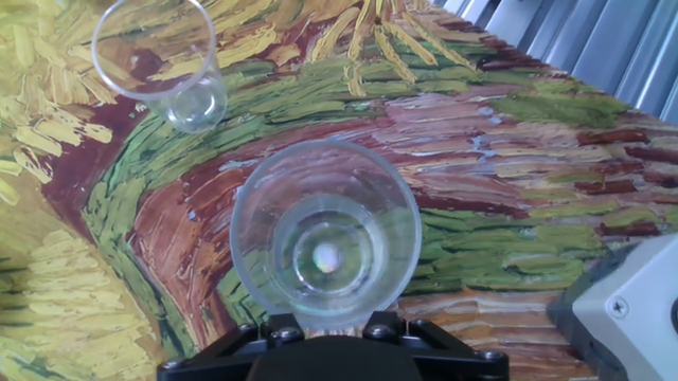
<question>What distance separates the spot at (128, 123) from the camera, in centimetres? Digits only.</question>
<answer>37.6</answer>
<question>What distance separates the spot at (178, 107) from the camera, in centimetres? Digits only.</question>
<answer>31.7</answer>
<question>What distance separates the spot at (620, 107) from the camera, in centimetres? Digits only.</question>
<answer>38.7</answer>
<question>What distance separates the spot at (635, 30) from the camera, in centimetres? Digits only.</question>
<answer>40.8</answer>
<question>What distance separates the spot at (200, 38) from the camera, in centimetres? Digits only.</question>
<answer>39.1</answer>
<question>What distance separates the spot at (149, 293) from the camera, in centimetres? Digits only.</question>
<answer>34.2</answer>
